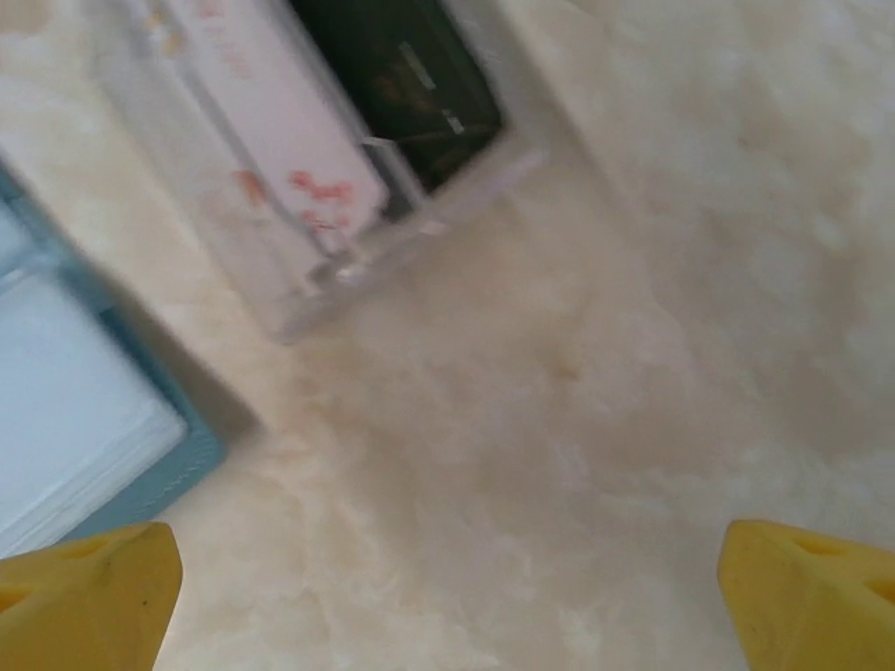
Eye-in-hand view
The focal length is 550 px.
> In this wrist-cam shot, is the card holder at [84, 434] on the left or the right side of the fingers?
left
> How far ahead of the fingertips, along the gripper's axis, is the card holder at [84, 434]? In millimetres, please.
around 69 millimetres
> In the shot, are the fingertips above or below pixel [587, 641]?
above
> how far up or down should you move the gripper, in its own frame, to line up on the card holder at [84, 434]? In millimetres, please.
25 millimetres down
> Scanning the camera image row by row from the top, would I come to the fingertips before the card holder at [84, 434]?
no
